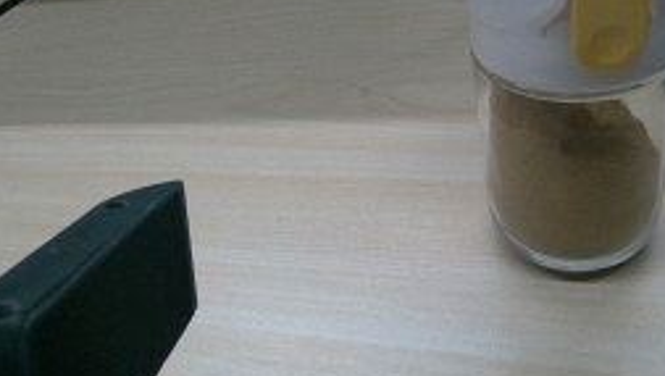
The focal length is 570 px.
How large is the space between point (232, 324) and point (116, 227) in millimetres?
119

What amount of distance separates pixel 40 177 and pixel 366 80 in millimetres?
161

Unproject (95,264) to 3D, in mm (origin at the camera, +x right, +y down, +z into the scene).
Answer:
(-27, 9, 71)

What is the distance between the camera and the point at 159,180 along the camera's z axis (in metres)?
0.263

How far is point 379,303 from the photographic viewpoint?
7.15 inches

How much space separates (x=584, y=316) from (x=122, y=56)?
1.055 feet

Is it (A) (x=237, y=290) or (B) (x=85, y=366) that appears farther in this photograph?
(A) (x=237, y=290)

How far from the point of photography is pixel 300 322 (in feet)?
0.605

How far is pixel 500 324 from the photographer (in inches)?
6.45

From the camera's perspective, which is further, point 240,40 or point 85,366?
point 240,40

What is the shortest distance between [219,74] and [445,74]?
12.9cm

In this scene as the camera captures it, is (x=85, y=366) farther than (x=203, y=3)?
No

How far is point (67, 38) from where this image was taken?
1.399 feet

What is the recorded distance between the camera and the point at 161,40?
15.01 inches

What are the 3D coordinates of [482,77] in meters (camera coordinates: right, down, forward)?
(0.038, -0.027, 0.138)

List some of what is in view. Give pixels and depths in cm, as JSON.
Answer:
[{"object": "shaker", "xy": [576, 69], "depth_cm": 11.2}]

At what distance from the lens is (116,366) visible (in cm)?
7.6

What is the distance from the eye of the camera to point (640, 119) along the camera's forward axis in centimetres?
12.5
